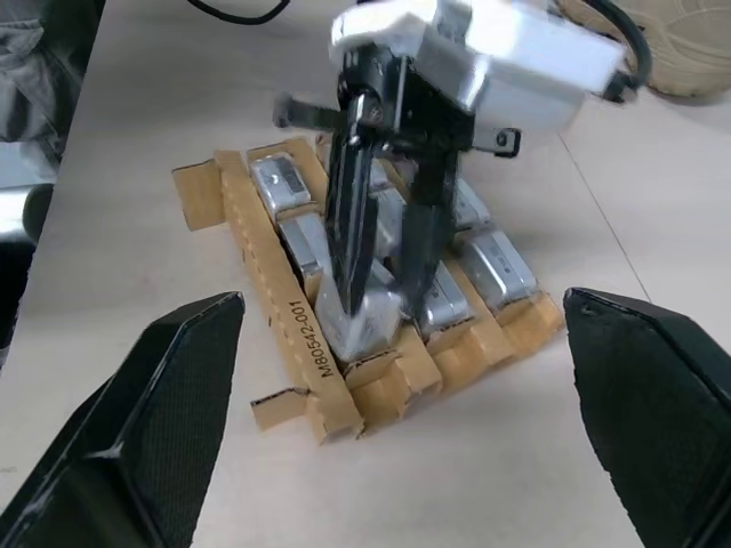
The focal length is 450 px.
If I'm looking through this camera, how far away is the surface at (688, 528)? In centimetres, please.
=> 6.2
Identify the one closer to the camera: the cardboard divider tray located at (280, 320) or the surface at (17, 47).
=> cardboard divider tray located at (280, 320)
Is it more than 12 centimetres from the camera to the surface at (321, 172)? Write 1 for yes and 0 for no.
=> 1
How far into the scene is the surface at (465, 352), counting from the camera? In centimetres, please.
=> 23.0
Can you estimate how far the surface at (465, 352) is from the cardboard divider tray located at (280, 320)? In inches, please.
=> 3.7
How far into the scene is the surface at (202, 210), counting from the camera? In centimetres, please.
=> 27.7
